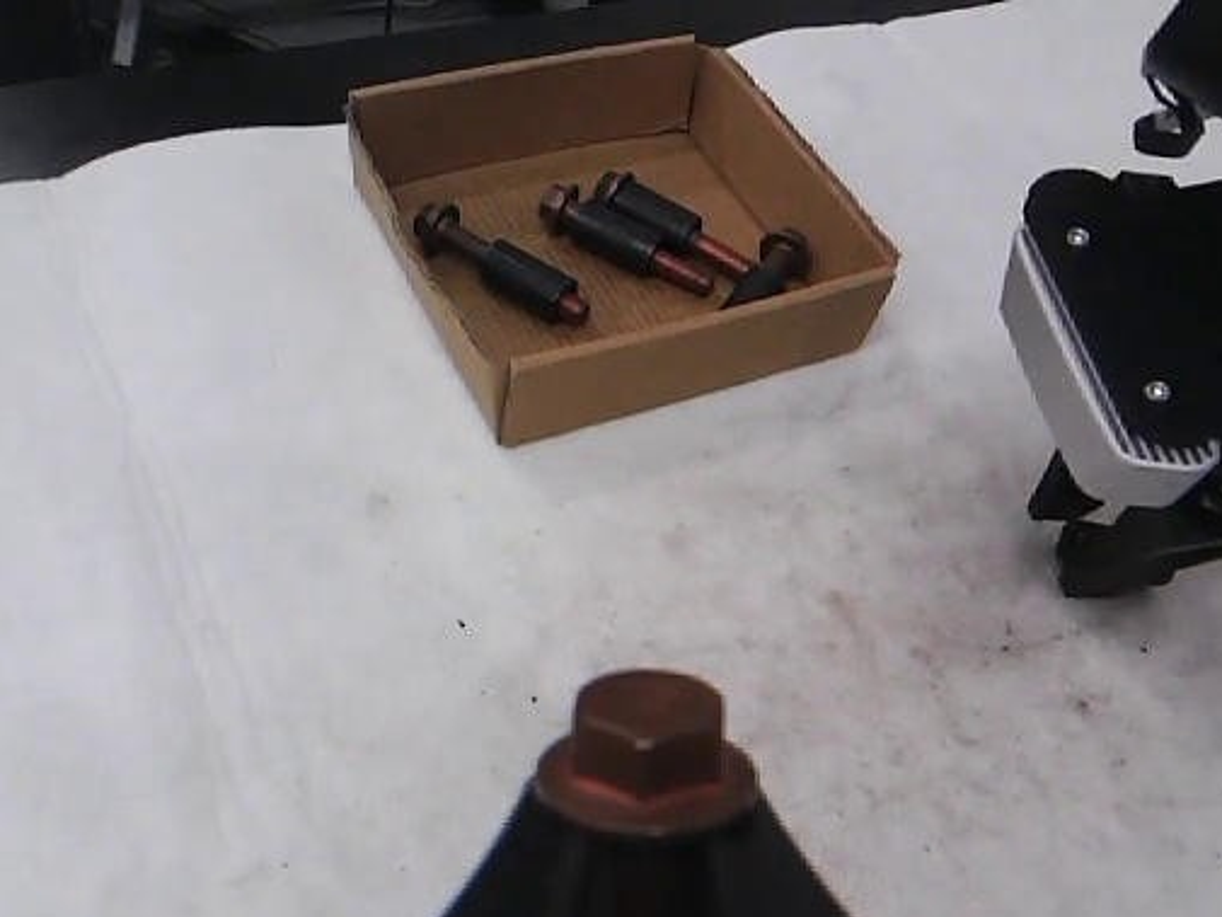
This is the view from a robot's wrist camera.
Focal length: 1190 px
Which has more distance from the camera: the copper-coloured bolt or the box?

the box

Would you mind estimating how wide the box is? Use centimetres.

16.6 cm

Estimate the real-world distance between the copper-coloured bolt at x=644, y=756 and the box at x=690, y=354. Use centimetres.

31.7 cm

